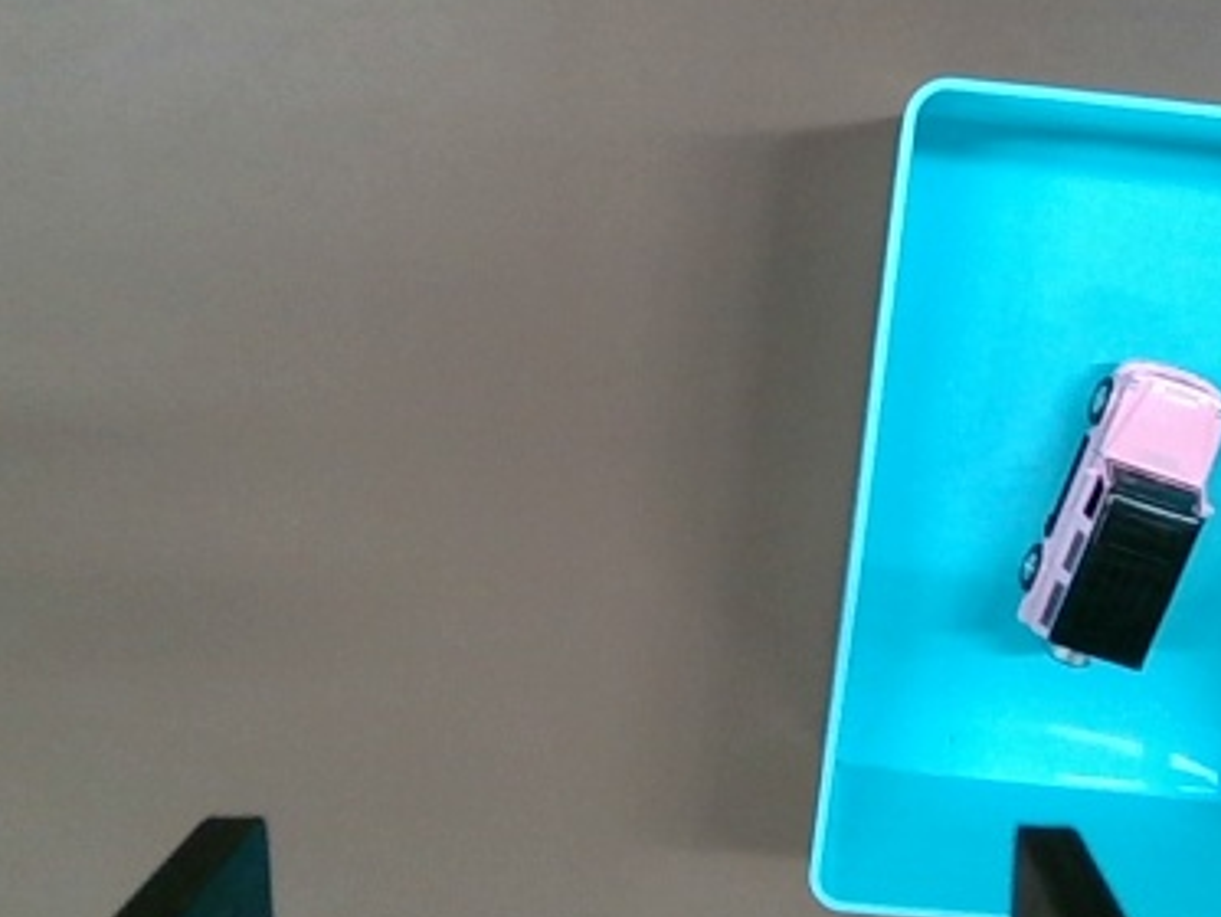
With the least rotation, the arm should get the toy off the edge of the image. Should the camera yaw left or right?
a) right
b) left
b)
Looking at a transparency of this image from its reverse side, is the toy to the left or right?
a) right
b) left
b)
